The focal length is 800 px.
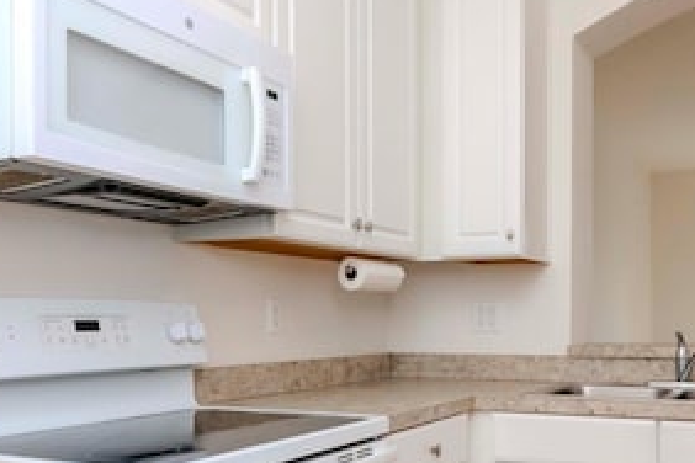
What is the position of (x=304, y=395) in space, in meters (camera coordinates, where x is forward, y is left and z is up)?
(2.33, 0.12, -0.48)

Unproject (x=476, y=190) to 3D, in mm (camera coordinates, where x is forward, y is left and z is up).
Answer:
(2550, -419, 125)

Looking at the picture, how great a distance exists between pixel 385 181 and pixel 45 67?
1.22 meters

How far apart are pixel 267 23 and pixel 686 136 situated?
4818mm

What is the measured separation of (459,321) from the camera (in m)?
2.86

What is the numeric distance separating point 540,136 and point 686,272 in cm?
489

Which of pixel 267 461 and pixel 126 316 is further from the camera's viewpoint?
pixel 126 316

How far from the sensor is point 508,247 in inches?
97.7

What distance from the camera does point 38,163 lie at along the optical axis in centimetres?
137

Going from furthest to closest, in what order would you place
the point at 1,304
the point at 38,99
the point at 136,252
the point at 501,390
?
the point at 501,390 > the point at 136,252 > the point at 1,304 > the point at 38,99

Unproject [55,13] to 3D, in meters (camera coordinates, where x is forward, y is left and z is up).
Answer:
(1.39, 0.46, 0.34)

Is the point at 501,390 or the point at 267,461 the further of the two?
the point at 501,390

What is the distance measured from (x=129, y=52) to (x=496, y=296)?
1668 millimetres

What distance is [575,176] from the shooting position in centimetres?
275

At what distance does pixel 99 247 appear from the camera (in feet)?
6.21

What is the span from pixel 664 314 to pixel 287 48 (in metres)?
5.94

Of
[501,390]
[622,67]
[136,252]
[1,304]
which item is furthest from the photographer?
[622,67]

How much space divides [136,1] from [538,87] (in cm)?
156

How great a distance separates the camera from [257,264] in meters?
2.38

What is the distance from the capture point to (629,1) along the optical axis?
2674 millimetres

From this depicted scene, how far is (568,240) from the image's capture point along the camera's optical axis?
2701mm

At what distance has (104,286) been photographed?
74.3 inches

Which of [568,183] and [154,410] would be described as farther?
[568,183]
